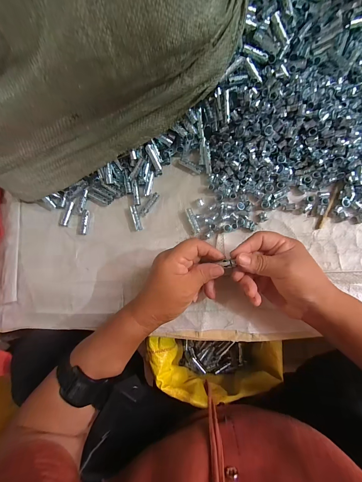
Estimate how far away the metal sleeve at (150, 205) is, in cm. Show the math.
Endpoints: (157, 193), (140, 216)
Actual size ≈ 4.4 cm
Size in the image = √((157 − 140)² + (216 − 193)²) = 29 px
Focal length ≈ 230 px
Distance from the camera = focal length × actual size ÷ size in the image = 230 × 4.4 ÷ 29 = 34.9 cm
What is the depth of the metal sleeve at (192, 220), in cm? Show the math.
Endpoints: (188, 208), (197, 234)
Actual size ≈ 4.1 cm
Size in the image = √((197 − 188)² + (234 − 208)²) = 28 px
Distance from the camera = focal length × actual size ÷ size in the image = 230 × 4.1 ÷ 28 = 33.7 cm
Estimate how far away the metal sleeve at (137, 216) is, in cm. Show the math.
Endpoints: (132, 205), (139, 231)
Actual size ≈ 4.1 cm
Size in the image = √((139 − 132)² + (231 − 205)²) = 27 px
Distance from the camera = focal length × actual size ÷ size in the image = 230 × 4.1 ÷ 27 = 34.9 cm
